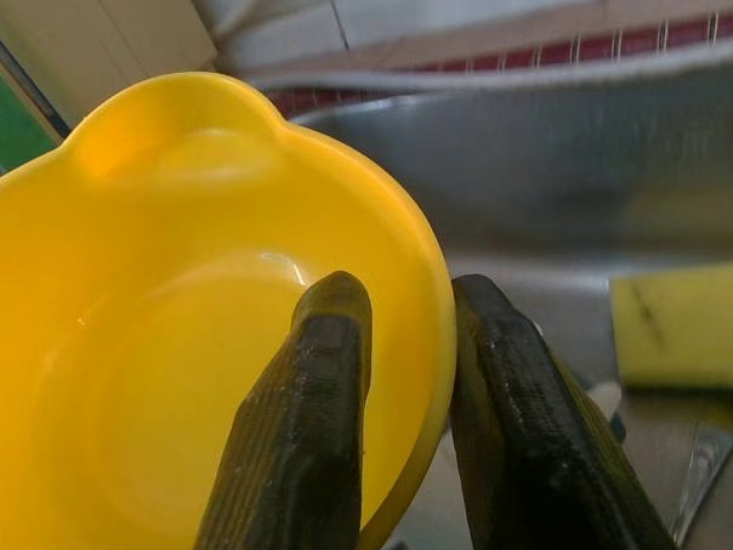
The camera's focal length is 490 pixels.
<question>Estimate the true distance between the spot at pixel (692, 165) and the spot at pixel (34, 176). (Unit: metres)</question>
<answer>approximately 0.269 m</answer>
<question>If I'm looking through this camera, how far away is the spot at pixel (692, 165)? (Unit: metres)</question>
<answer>approximately 0.235 m</answer>
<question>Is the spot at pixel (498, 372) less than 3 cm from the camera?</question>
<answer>nope</answer>
